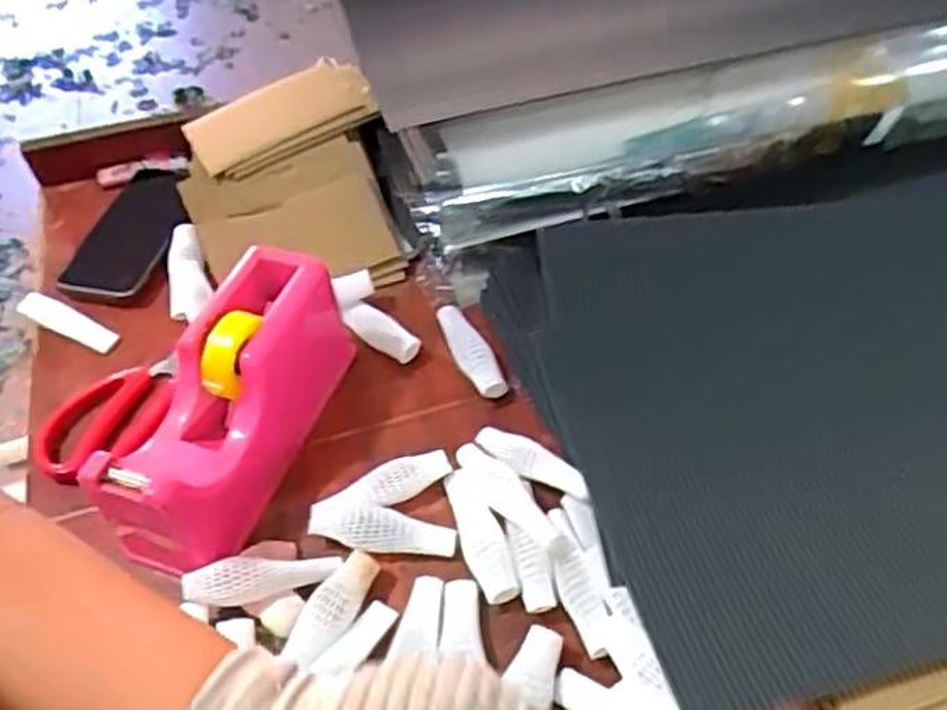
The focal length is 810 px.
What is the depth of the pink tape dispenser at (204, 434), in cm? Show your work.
Endpoints: (330, 277), (125, 548)
Real span ≈ 22.0 cm
Apparent span = √((330 - 125)² + (548 - 277)²) = 340 px
Depth = focal length · real span / apparent span = 810 · 22.0 / 340 = 52.4 cm
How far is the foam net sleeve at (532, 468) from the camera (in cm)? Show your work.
Endpoints: (475, 437), (589, 494)
Real span ≈ 8.1 cm
Apparent span = √((589 - 475)² + (494 - 437)²) = 127 px
Depth = focal length · real span / apparent span = 810 · 8.1 / 127 = 51.7 cm
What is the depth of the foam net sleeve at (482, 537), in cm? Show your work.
Endpoints: (459, 470), (501, 604)
Real span ≈ 8.6 cm
Apparent span = √((501 - 459)² + (604 - 470)²) = 140 px
Depth = focal length · real span / apparent span = 810 · 8.6 / 140 = 49.8 cm
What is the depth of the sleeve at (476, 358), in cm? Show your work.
Endpoints: (442, 306), (500, 398)
Real span ≈ 7.9 cm
Apparent span = √((500 - 442)² + (398 - 306)²) = 109 px
Depth = focal length · real span / apparent span = 810 · 7.9 / 109 = 58.7 cm
